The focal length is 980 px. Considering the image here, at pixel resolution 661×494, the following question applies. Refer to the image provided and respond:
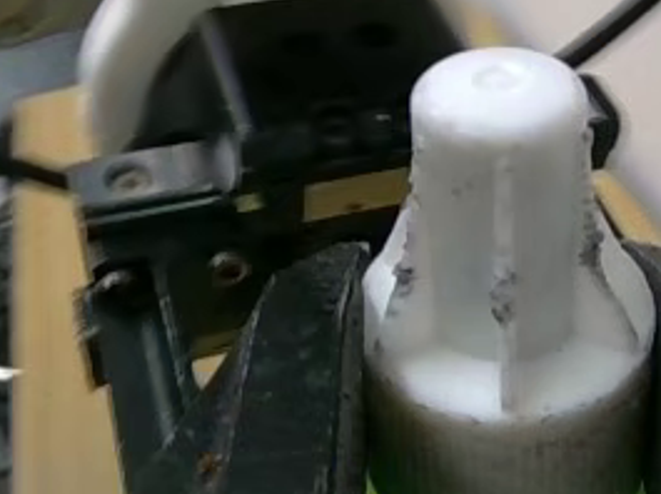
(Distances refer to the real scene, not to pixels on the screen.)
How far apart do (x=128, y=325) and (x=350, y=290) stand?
59 mm

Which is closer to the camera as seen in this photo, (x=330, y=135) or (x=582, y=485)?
(x=582, y=485)

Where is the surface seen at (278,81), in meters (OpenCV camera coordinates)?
(-0.007, -0.023, 0.136)

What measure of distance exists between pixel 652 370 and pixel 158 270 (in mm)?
75

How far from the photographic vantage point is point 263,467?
0.222 ft

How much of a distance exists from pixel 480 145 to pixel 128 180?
0.076 m

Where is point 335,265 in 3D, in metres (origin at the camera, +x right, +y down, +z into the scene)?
(0.001, 0.002, 0.088)

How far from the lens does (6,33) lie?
0.701ft

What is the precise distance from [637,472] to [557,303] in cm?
1.8

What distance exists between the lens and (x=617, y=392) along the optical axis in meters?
0.076

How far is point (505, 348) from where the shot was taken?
0.077 meters

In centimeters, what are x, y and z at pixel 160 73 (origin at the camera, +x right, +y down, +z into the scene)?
(-2.6, -2.7, 15.3)

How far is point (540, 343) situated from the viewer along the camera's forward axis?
0.255 ft

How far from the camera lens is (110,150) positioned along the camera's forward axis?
0.549ft

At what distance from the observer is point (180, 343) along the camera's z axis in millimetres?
134

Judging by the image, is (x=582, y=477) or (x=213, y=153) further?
(x=213, y=153)

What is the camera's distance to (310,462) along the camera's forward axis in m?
0.068

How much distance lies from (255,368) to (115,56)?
0.089m

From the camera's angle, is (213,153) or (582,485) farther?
(213,153)

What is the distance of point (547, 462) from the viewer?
78mm

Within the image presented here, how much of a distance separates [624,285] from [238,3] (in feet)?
0.266
